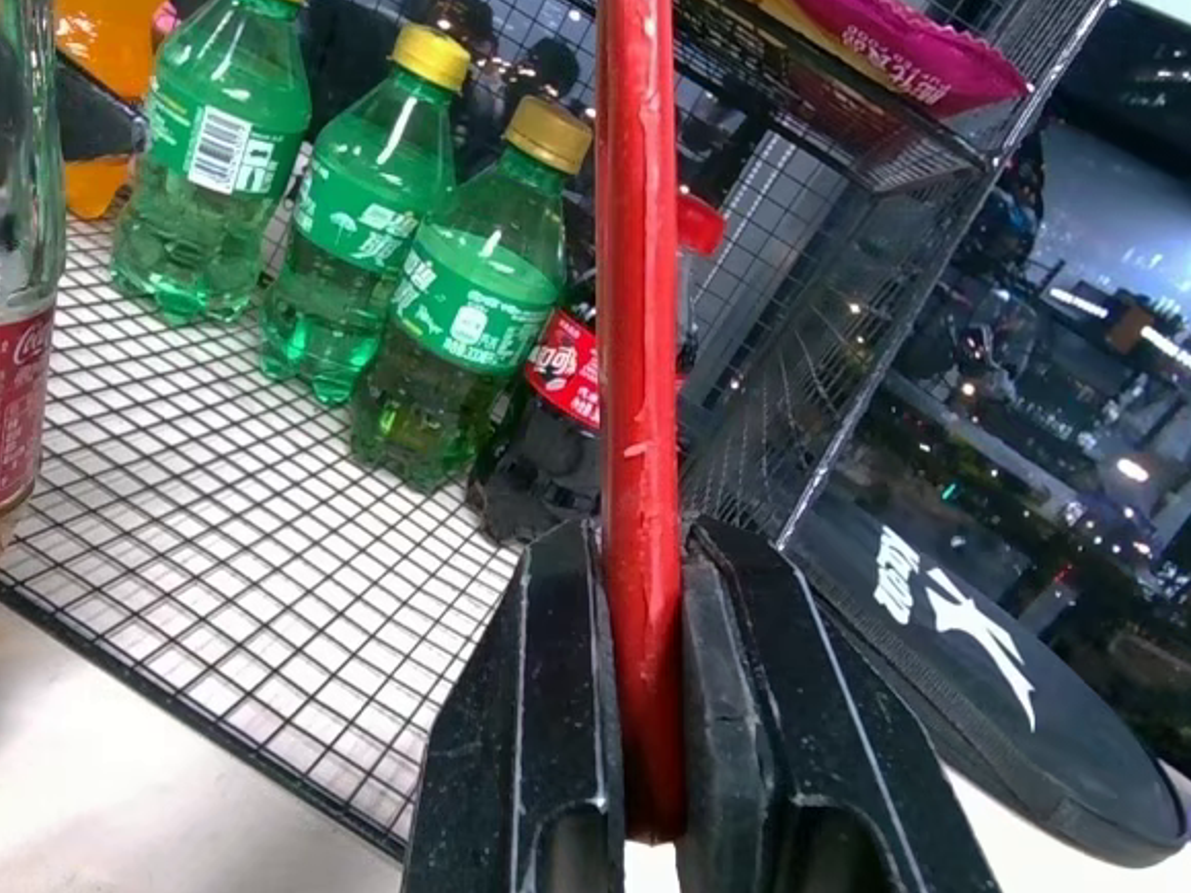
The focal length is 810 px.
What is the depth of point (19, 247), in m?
0.111
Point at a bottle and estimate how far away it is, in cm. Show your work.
Location: (382, 161)
Edges: (285, 376), (444, 36)
Apparent size = √((444 − 285)² + (376 − 36)²) = 375 px
Physical size ≈ 15.3 cm
Distance = focal length × physical size / apparent size = 810 × 15.3 / 375 = 33.0 cm
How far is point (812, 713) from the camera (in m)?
0.063
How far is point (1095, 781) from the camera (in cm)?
39.2
